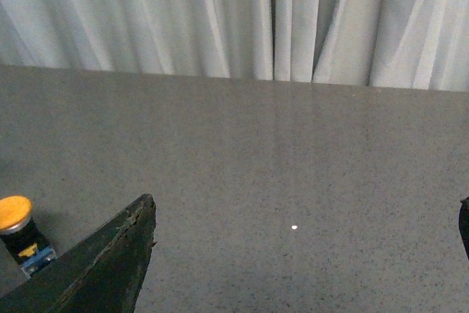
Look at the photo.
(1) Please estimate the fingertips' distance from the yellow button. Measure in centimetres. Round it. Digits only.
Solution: 34
